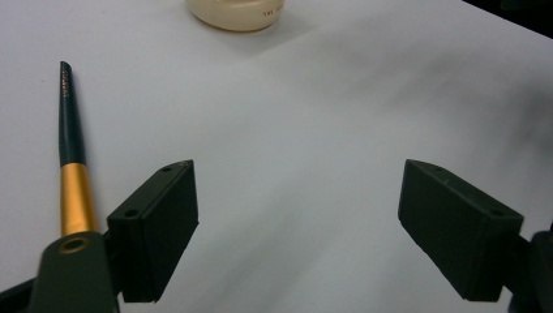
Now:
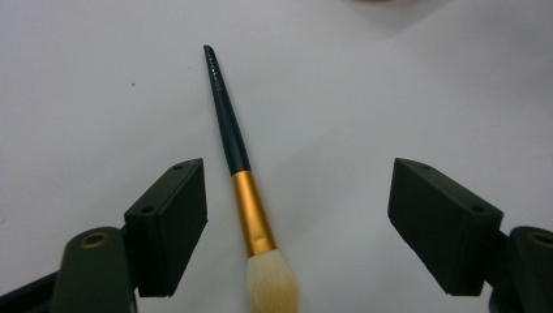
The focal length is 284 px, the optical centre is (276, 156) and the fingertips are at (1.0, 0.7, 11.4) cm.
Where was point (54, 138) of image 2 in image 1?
out of view
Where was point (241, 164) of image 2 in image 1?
[71, 158]
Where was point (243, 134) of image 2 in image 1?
[87, 135]
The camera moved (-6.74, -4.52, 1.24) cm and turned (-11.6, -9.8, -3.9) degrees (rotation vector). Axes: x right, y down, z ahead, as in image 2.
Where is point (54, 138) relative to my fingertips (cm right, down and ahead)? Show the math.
In image 1: out of view, so can't triangulate
Depth ≈ 17.3 cm
Right of the camera ≈ -13.7 cm
Down from the camera ≈ -1.1 cm
From the fingertips = (right, down, depth) − fingertips = (-13.7, -1.1, 17.3) − (1.0, 0.7, 11.4) = (-14.7, -1.8, 5.9) cm
Would the fingertips close on that exact spot? no
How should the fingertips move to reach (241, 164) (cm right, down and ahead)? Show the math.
In image 1: (71, 158)
Lens distortion: small
With the camera's turn undone = (71, 158) rotated by (11.6, 9.8, 3.9) degrees = (136, 91)
Disparity in x = 136 − 241 = -105 px
Pixels from centre = 136 − 276 = -140 px
Depth = (focal length × move right − pixels from centre × move ahead) ÷ disparity = (284 × (-6.74) − (-140) × 1.24) ÷ (-105) = (-1914.16 − (-173.6)) ÷ (-105) = -1740.56 ÷ (-105) = 16.6 cm
Right of the camera = (x − centre x) × depth ÷ focal length = (241 − 276) × 16.6 ÷ 284 = -2.0 cm
Down from the camera = (y − centre y) × depth ÷ focal length = (164 − 156) × 16.6 ÷ 284 = 0.5 cm
From the fingertips = (right, down, depth) − fingertips = (-2.0, 0.5, 16.6) − (1.0, 0.7, 11.4) = (-3.0, -0.2, 5.2) cm
Would the fingertips close on that exact spot? no
